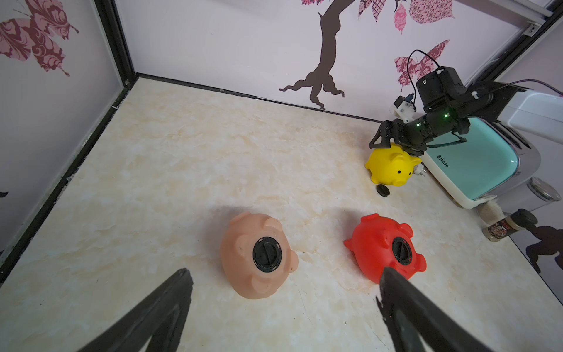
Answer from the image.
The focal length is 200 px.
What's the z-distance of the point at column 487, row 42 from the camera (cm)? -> about 67.1 centimetres
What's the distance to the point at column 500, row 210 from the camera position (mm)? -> about 578 millimetres
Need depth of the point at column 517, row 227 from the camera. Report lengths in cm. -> about 50.6 centimetres
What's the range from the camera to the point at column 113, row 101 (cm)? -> about 52.1 centimetres
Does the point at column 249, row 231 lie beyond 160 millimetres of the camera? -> yes
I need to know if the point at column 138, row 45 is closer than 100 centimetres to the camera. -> yes
